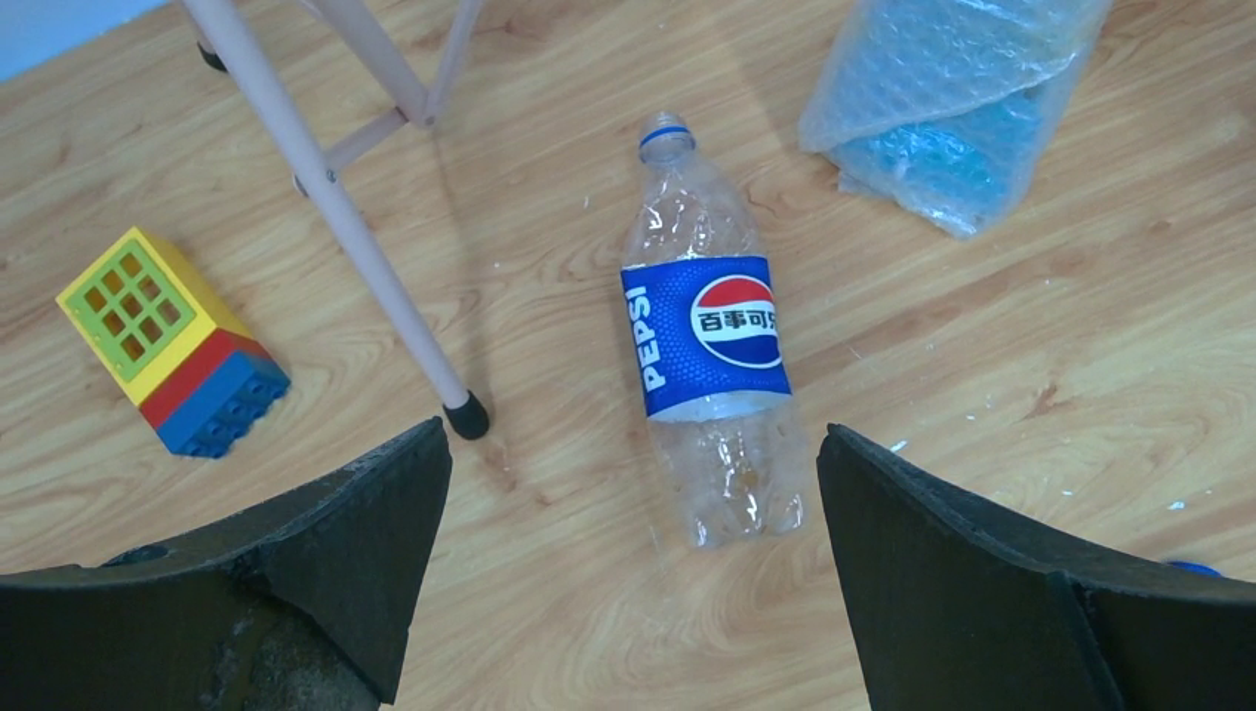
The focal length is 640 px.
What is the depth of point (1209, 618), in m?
0.05
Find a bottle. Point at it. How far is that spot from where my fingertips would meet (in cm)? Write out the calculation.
Where the fingertips would meet: pixel (633, 436), depth: about 14.9 cm
Bottle: pixel (726, 433), depth: about 29.2 cm
Forward = object depth - fingertip depth = 29.2 - 14.9 = 14.3 cm
Right of the fingertips: about 4.1 cm
Down from the fingertips: about 1.5 cm
Straight-line distance = sqrt(forward^2 + right^2 + down^2) = sqrt(14.3^2 + 4.1^2 + 1.5^2) = 15.0 cm
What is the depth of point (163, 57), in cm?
45.6
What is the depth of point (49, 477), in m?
0.39
